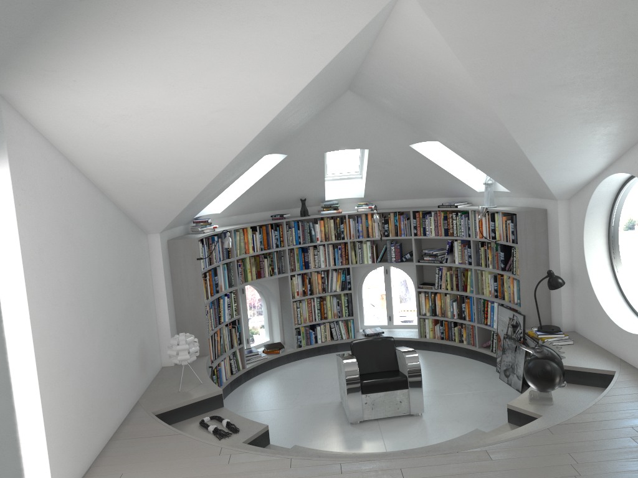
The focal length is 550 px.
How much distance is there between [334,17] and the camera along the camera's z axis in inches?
112

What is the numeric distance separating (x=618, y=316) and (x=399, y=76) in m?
3.25

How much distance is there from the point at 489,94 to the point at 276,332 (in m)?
5.45

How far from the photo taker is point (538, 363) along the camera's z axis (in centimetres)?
477

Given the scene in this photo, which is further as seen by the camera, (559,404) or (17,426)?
(559,404)

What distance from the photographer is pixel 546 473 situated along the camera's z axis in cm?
348

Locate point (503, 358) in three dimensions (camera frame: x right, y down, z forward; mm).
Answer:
(2232, 1649, 6673)

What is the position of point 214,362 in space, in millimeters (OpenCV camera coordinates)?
(-1255, 1686, 6640)

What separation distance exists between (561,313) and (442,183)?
2275mm

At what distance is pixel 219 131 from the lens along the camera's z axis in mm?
3901

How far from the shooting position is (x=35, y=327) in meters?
3.42

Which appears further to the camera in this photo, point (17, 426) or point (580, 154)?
point (580, 154)

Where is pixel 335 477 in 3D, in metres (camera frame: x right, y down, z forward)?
(0.11, 1.68, 3.63)

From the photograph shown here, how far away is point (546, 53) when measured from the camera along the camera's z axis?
332 cm

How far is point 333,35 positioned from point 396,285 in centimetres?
3036

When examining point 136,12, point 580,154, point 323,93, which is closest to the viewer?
point 136,12

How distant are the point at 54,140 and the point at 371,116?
3.64 metres

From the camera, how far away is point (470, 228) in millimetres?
7212

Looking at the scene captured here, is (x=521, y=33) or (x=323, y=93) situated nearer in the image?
(x=521, y=33)

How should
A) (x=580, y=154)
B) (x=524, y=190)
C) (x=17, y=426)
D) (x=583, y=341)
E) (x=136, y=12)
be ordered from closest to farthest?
(x=136, y=12) → (x=17, y=426) → (x=580, y=154) → (x=583, y=341) → (x=524, y=190)

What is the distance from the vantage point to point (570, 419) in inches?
164

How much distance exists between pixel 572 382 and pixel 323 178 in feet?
13.0

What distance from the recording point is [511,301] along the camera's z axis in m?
6.74
